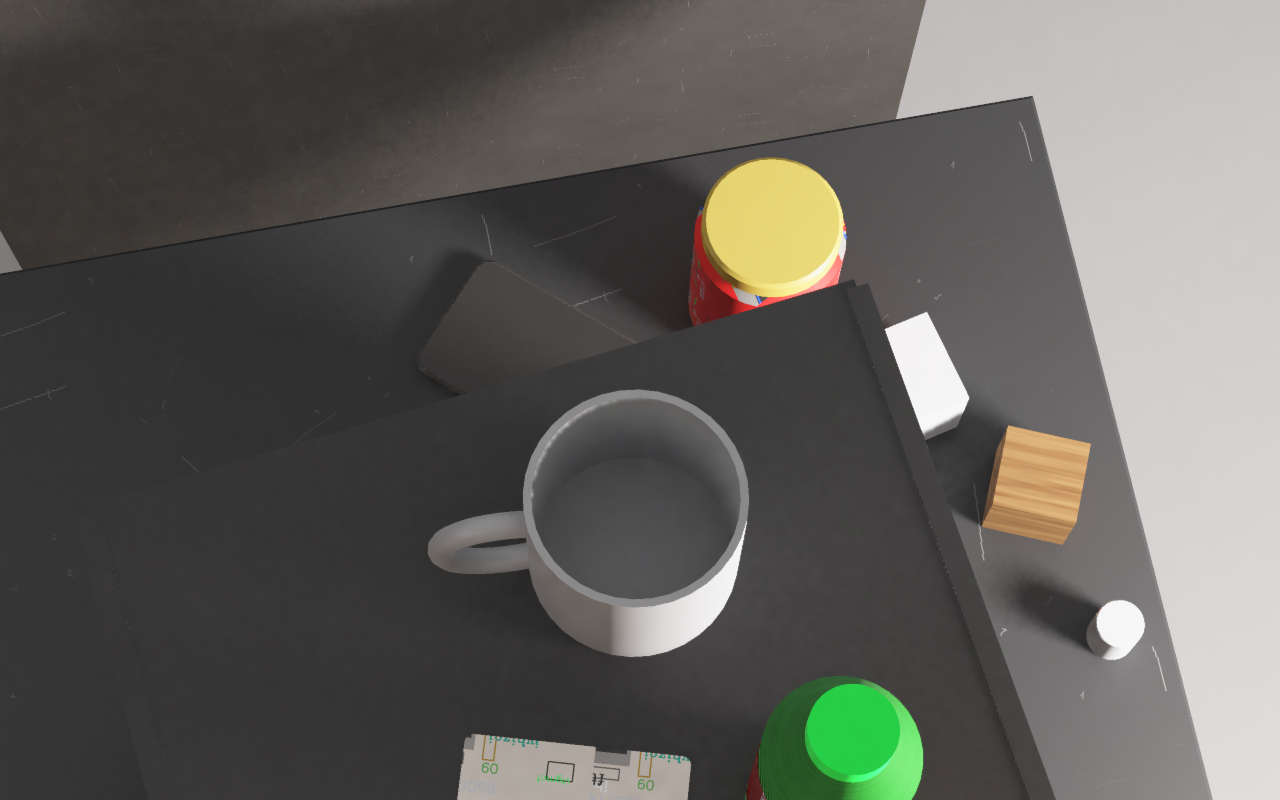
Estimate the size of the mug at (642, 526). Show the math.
Real size ≈ 8.6 cm
Endpoints: (528, 465), (735, 576)
Apparent size = √((735 − 528)² + (576 − 465)²) = 235 px
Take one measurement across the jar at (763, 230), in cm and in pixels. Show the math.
Real size ≈ 7.5 cm
Endpoints: (693, 251), (840, 208)
Apparent size = √((840 − 693)² + (251 − 208)²) = 153 px
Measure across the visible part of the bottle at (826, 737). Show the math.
Real size ≈ 5.3 cm
Endpoints: (762, 737), (919, 737)
Apparent size = 919 − 762 = 157 px
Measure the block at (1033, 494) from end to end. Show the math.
Real size ≈ 5.4 cm
Endpoints: (1025, 536), (1047, 434)
Apparent size = √((1047 − 1025)² + (536 − 434)²) = 104 px
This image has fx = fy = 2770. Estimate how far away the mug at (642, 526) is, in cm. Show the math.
Distance from the camera = focal length × real size ÷ apparent size = 2770 × 8.6 ÷ 235 = 101.4 cm
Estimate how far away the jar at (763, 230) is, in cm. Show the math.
Distance from the camera = focal length × real size ÷ apparent size = 2770 × 7.5 ÷ 153 = 135.8 cm
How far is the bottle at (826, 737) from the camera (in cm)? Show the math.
Distance from the camera = focal length × real size ÷ apparent size = 2770 × 5.3 ÷ 157 = 93.5 cm
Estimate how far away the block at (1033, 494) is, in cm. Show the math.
Distance from the camera = focal length × real size ÷ apparent size = 2770 × 5.4 ÷ 104 = 143.8 cm
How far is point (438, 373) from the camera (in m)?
1.43
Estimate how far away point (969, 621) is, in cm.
106.6
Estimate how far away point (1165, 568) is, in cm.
232.7
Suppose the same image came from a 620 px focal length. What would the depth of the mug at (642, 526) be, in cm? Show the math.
Distance from the camera = focal length × real size ÷ apparent size = 620 × 8.6 ÷ 235 = 22.7 cm
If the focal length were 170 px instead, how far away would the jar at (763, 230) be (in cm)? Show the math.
Distance from the camera = focal length × real size ÷ apparent size = 170 × 7.5 ÷ 153 = 8.3 cm
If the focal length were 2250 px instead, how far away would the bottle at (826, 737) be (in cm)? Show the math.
Distance from the camera = focal length × real size ÷ apparent size = 2250 × 5.3 ÷ 157 = 76.0 cm
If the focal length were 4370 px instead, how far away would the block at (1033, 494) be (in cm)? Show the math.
Distance from the camera = focal length × real size ÷ apparent size = 4370 × 5.4 ÷ 104 = 226.9 cm
